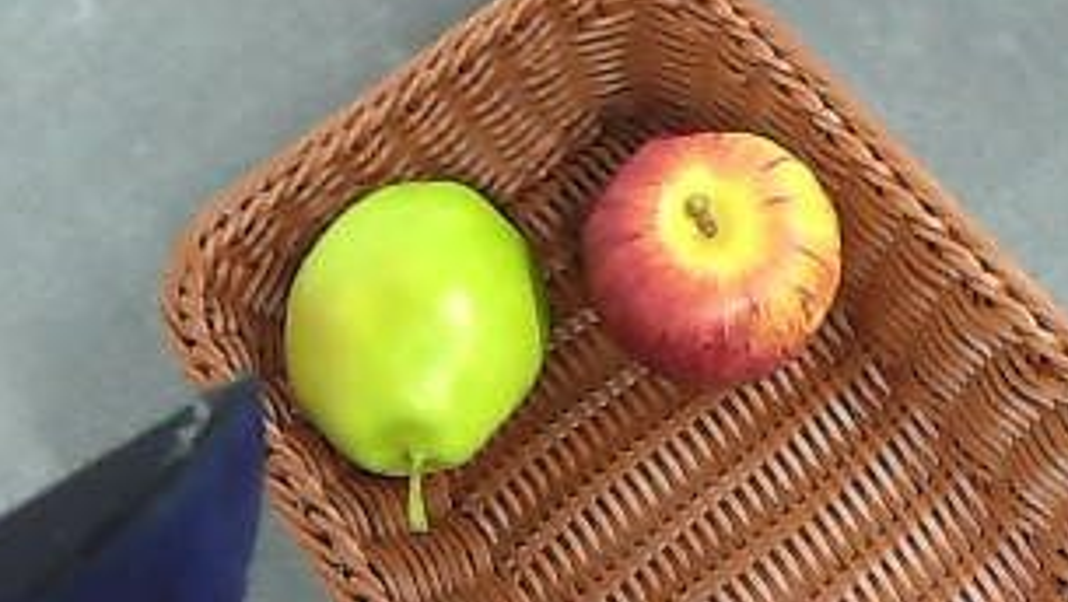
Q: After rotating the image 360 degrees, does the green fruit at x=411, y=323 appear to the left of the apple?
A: yes
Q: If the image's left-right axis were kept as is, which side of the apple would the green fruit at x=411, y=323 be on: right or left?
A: left
